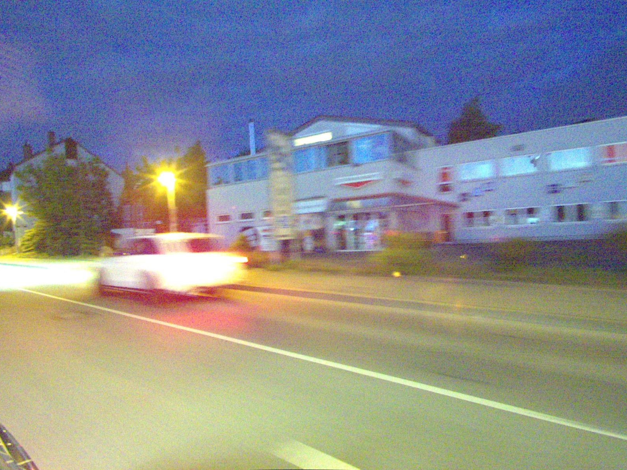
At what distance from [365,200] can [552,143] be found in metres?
11.6

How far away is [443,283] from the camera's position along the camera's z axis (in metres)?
9.61

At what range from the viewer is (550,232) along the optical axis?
2392 cm

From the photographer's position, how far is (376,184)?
76.8ft

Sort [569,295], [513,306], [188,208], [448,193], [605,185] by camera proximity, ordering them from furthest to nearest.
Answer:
[188,208], [448,193], [605,185], [569,295], [513,306]

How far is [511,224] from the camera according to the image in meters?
25.0

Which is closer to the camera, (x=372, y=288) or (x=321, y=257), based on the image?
(x=372, y=288)

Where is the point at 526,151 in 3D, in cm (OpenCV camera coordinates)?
(1313, -501, 2444)

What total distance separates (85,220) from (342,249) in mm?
17284

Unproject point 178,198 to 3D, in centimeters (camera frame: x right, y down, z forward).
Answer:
(-1468, -384, 4201)

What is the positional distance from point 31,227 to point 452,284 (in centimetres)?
4624

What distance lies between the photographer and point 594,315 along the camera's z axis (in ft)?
19.7

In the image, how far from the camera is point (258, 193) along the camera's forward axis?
27986 mm

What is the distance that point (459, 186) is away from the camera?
1043 inches

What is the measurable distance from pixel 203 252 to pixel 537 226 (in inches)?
903

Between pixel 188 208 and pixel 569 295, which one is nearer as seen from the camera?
pixel 569 295

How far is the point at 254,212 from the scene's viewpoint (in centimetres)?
2825

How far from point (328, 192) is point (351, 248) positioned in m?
3.78

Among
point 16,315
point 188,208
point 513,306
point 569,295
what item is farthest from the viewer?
point 188,208

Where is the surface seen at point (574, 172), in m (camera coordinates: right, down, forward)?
(15.24, -3.55, 23.29)

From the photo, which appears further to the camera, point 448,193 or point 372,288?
point 448,193

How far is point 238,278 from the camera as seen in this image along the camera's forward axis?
7983mm

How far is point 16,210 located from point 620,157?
5146 cm
